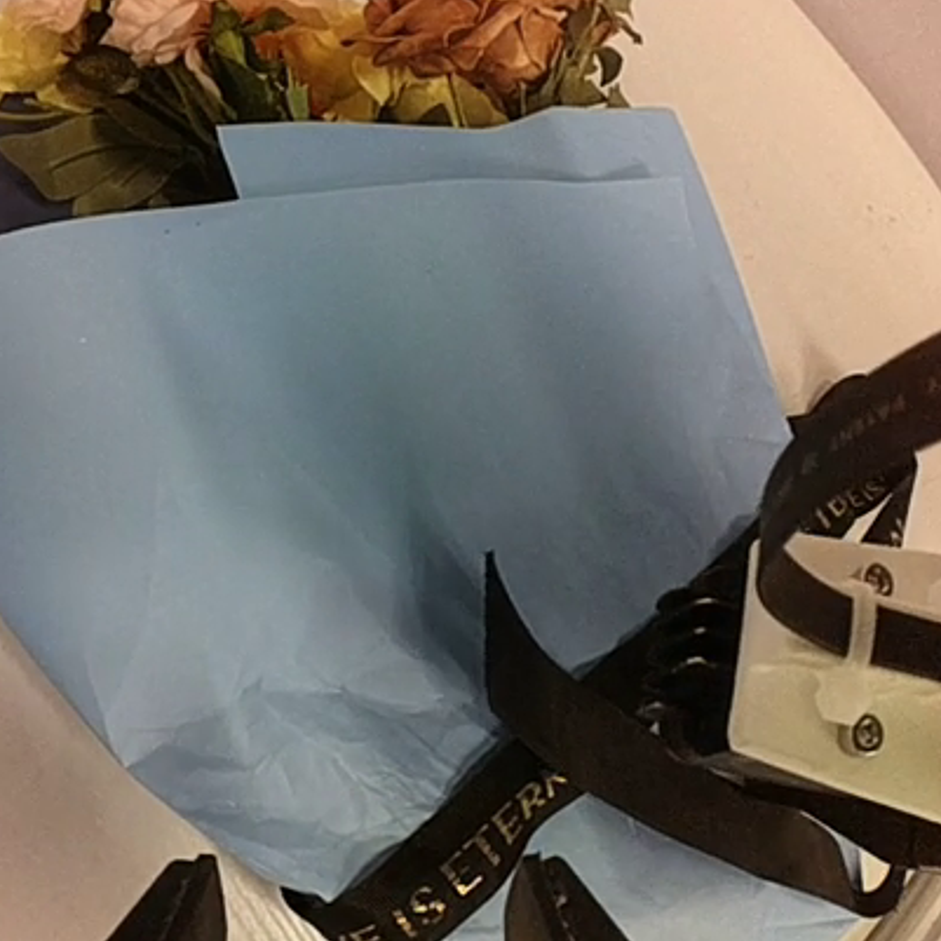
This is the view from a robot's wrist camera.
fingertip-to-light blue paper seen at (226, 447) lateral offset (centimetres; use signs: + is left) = 3.5
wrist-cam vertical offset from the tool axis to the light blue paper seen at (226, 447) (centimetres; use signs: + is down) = -1.8
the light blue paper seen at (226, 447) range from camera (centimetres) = 17.9
